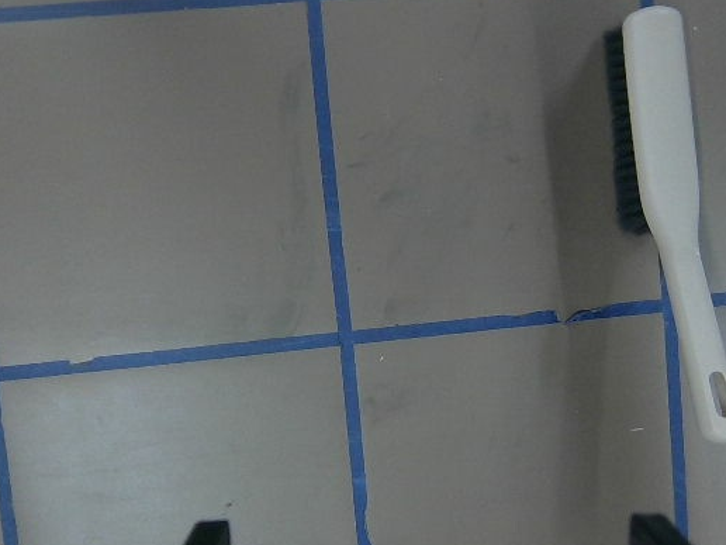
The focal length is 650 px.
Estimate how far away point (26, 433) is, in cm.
45.1
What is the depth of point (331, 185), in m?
0.458
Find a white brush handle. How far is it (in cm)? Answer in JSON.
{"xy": [652, 31], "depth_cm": 42.2}
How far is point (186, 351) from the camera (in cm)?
45.6
